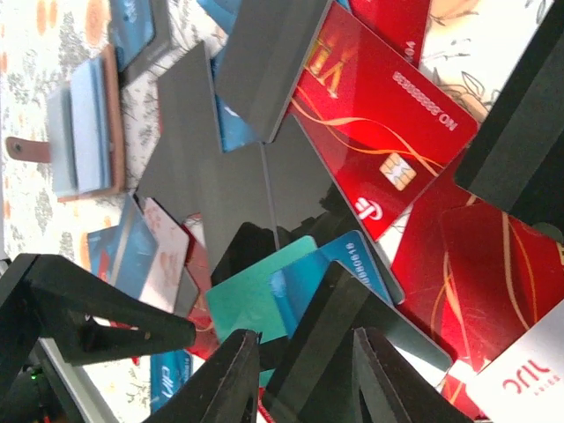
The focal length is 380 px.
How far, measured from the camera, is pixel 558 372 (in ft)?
0.31

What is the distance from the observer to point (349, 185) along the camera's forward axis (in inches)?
5.44

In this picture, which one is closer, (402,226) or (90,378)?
(402,226)

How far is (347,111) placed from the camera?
137 mm

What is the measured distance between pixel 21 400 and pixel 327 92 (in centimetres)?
46.0

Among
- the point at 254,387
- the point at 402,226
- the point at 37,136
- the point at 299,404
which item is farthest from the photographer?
the point at 37,136

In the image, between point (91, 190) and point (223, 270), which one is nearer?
point (223, 270)

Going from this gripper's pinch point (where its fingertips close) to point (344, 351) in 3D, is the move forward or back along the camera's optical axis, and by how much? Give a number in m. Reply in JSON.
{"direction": "forward", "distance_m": 0.047}

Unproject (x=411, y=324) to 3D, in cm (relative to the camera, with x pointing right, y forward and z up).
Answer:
(4.3, 12.3, -3.8)

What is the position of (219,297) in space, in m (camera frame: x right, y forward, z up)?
(-0.032, 0.201, -0.045)

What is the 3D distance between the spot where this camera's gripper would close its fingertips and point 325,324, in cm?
5.6

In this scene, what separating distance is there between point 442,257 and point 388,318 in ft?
0.10

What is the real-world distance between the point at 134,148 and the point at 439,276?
0.727 ft

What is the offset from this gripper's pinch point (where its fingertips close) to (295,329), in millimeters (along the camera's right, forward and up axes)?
(-1, 66, -15)

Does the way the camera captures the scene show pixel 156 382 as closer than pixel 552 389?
No

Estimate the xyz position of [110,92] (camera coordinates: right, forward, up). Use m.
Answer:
(-0.120, 0.272, 0.084)

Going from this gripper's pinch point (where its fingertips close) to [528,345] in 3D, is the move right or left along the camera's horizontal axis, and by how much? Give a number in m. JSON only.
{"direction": "right", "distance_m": 0.060}

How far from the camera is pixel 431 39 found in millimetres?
114

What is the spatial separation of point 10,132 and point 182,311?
1.504 feet

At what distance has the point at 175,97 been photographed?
0.22m

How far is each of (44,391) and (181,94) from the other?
0.39m

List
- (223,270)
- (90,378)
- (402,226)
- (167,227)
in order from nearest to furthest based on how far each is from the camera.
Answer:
1. (402,226)
2. (223,270)
3. (167,227)
4. (90,378)

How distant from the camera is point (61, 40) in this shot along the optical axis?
1.176ft

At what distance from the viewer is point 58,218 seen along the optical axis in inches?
15.73

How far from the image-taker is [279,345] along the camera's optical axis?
0.554 feet

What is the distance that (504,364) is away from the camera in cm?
10.2

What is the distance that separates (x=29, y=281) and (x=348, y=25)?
6.77 inches
